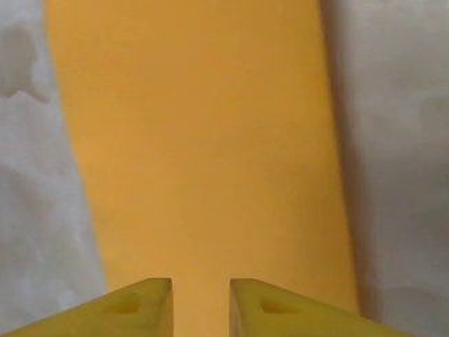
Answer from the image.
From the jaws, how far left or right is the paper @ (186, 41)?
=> 0.3 cm left, approximately.
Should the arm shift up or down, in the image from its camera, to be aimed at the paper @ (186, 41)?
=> Move the hand up.
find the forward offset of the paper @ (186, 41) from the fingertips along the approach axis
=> 5.9 cm or so.
